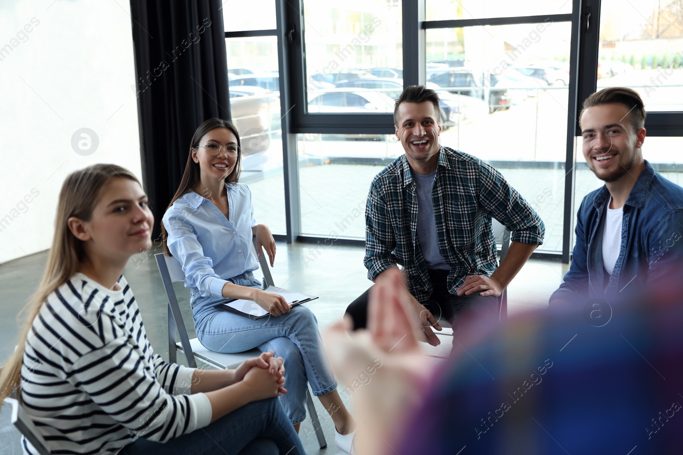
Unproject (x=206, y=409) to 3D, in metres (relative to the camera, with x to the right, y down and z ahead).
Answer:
(-0.30, 0.40, 1.30)

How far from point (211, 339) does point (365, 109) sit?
9.64 feet

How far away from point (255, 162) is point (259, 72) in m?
0.75

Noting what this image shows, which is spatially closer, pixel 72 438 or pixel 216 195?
pixel 72 438

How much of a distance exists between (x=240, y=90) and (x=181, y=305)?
6.95ft

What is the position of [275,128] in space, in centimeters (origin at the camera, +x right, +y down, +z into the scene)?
(-55, -82, 492)

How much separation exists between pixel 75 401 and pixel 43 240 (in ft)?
13.4

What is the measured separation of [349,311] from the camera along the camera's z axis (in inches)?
84.1

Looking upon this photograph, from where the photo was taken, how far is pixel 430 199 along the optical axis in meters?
2.29

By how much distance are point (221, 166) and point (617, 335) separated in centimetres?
190

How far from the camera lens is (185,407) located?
127 centimetres

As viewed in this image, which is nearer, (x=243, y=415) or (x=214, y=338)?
(x=243, y=415)

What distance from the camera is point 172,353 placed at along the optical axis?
2141 mm

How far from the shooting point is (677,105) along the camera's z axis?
3662mm

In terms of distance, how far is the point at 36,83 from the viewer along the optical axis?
178 inches

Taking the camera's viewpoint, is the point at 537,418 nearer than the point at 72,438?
Yes

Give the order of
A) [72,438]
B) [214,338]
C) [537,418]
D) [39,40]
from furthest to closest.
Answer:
[39,40] → [214,338] → [72,438] → [537,418]

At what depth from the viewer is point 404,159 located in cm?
236

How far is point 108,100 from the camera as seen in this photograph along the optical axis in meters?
4.97

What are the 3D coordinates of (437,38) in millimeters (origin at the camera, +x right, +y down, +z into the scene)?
(691, -1361, 4234)

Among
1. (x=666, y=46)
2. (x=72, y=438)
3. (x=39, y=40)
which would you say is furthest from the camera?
(x=39, y=40)

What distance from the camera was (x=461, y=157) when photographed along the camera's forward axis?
2.29 m

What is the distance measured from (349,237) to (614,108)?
3.26 meters
